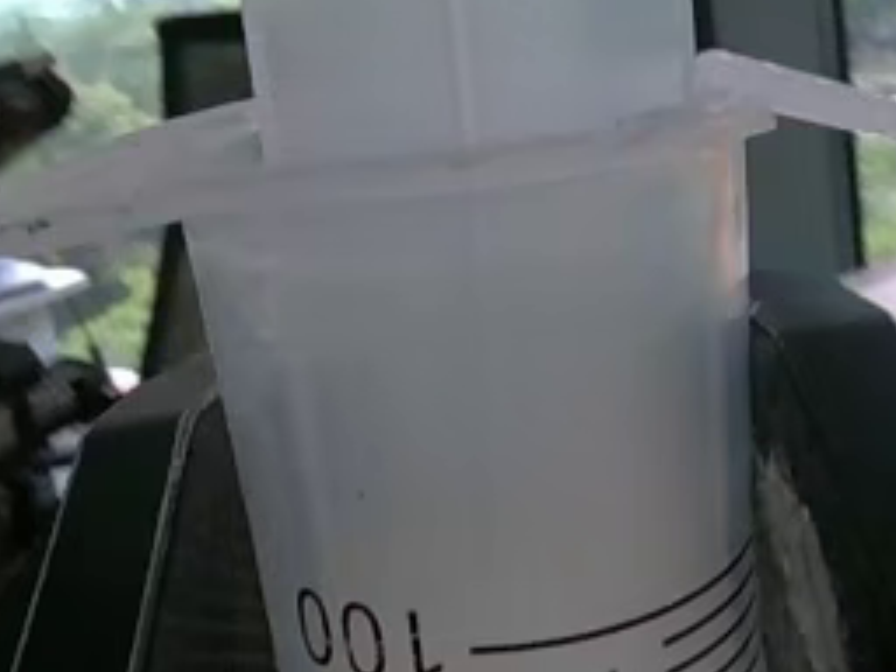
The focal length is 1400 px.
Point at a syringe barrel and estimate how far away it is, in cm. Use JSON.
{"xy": [481, 383], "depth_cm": 7.6}
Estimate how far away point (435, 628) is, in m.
0.081
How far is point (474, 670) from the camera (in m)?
0.081
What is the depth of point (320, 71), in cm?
7.6
